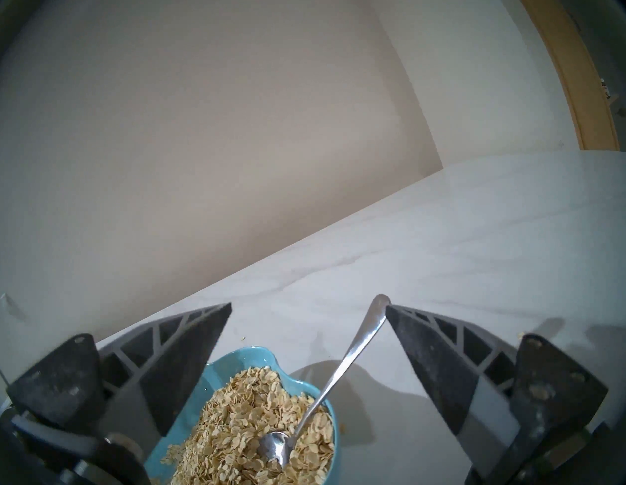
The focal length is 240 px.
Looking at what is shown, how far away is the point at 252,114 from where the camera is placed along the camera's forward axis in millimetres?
845

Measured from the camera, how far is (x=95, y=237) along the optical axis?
83.0cm

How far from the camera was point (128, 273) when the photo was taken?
88.2cm

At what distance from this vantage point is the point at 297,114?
0.87 metres

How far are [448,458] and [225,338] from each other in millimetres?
366

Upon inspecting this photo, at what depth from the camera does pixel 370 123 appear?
922 mm

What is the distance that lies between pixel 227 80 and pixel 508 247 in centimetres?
96.4

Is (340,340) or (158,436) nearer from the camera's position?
(158,436)

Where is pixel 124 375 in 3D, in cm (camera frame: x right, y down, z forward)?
(-5.5, 3.9, 6.0)

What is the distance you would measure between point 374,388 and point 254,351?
12.0 centimetres

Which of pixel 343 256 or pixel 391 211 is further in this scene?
pixel 391 211

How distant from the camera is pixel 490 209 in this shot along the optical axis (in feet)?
1.30

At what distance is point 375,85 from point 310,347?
3.257 ft

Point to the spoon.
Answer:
[344,369]

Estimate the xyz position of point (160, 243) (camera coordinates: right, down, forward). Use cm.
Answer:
(-58.4, 0.3, 88.3)

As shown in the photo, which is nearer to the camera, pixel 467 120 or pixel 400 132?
pixel 467 120

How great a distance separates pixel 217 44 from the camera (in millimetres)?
763

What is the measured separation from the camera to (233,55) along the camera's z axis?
0.78 metres
